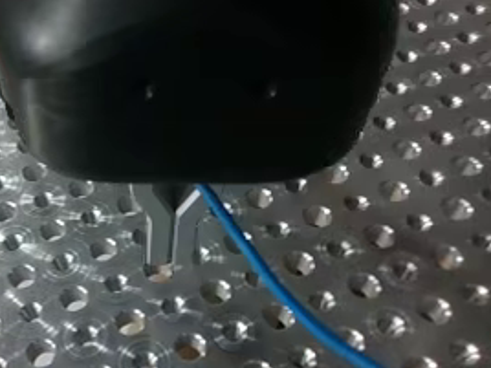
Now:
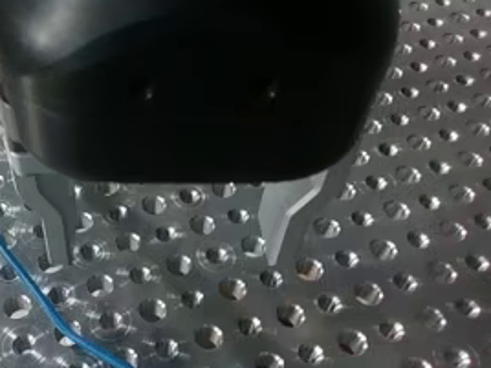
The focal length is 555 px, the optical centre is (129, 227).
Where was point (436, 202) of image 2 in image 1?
out of view
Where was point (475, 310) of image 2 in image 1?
out of view
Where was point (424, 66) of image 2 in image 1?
out of view
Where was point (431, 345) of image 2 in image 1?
out of view
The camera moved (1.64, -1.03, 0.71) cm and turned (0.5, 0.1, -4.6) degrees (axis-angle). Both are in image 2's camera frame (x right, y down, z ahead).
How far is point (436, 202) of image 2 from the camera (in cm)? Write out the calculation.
In image 1: out of view, so can't triangulate
Estimated depth ≈ 21.0 cm
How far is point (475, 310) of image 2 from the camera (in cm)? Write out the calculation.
In image 1: out of view, so can't triangulate
Estimated depth ≈ 18.2 cm
